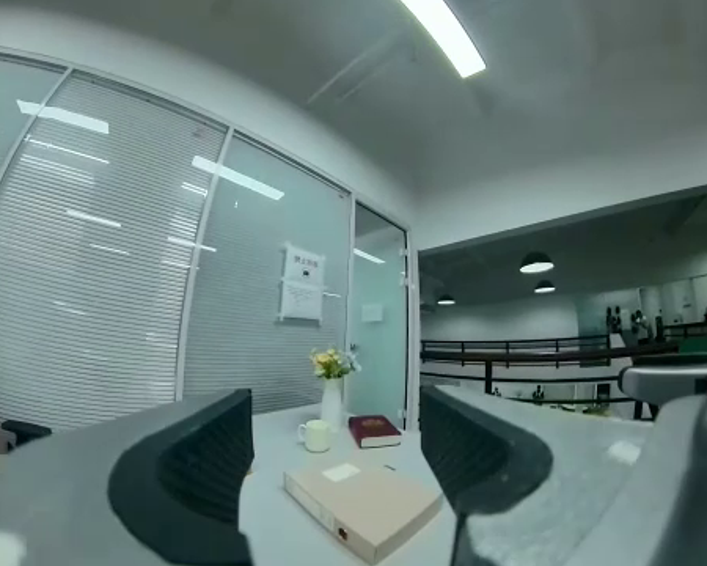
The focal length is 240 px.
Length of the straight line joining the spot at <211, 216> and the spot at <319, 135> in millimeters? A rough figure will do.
1155 millimetres
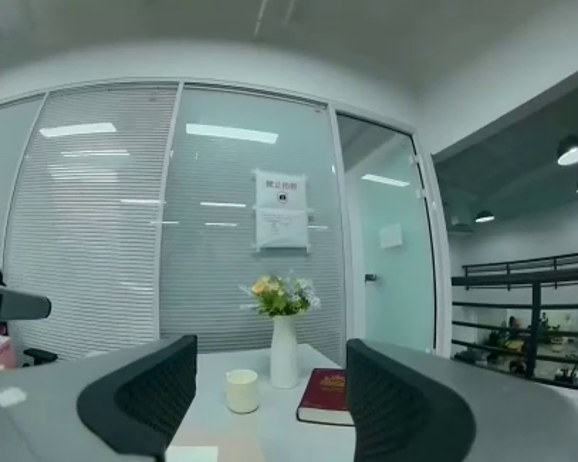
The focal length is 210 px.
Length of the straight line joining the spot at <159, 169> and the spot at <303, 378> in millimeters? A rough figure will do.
1201 millimetres
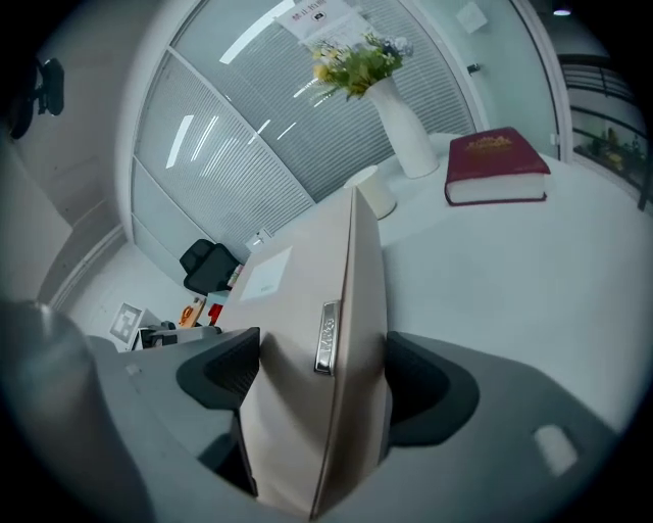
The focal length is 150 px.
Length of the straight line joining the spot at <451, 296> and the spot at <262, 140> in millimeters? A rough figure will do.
1023 millimetres
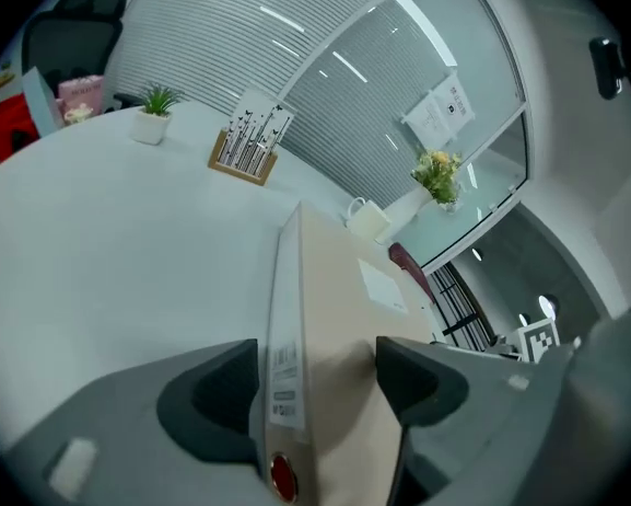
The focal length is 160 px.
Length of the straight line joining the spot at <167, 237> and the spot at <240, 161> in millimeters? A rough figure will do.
182 millimetres
